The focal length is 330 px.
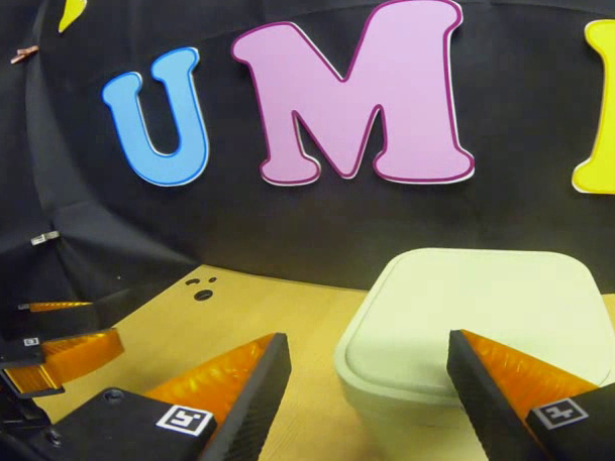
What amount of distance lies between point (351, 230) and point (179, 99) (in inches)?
16.67

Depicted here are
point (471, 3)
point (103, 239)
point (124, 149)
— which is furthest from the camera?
point (103, 239)

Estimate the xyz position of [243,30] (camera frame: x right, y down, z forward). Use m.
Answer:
(-0.115, -0.344, 0.406)

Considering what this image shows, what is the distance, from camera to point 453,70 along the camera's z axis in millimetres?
328

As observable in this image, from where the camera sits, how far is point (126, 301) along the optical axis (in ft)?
3.059

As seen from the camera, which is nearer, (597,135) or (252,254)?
(597,135)

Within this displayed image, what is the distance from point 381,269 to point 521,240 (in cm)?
28.2

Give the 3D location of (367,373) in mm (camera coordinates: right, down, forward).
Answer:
(34, 105, 187)

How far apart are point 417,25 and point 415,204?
11.85 inches

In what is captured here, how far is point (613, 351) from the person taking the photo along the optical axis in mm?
129

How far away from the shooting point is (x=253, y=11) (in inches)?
15.04

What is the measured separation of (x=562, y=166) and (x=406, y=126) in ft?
0.777

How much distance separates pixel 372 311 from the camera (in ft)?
0.833

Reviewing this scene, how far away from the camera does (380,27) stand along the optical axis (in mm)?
331

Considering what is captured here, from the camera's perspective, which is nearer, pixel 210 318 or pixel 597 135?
pixel 597 135

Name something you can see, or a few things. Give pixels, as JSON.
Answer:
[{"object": "bin", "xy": [417, 327]}]

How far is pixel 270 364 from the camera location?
0.395 feet

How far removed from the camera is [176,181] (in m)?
0.642
